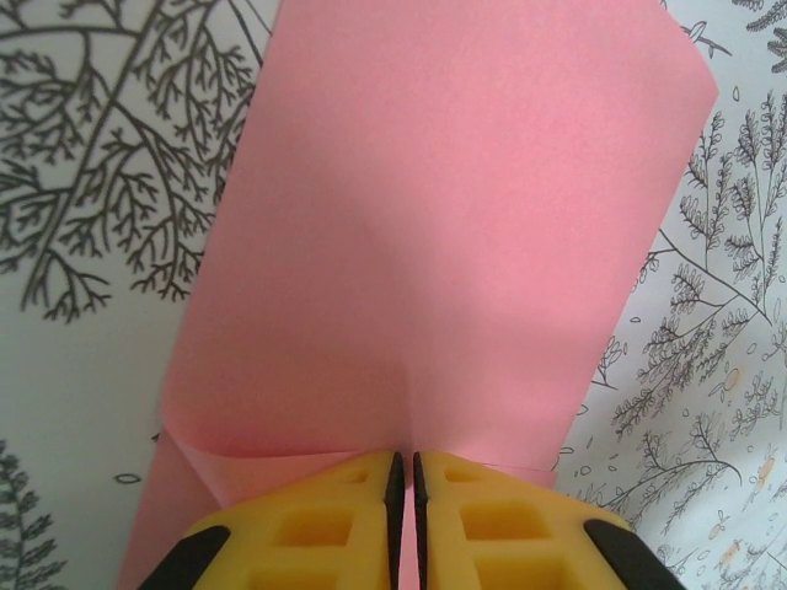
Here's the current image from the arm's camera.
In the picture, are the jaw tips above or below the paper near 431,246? Below.
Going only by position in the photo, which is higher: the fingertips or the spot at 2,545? The fingertips.
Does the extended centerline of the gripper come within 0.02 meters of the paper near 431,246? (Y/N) N.
